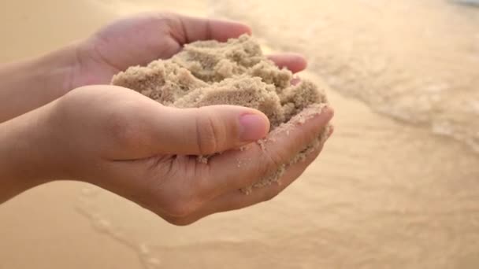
the wet sand clump size along longest axis ... 115 millimeters
the wet sand clump range from camera ... 422 millimeters
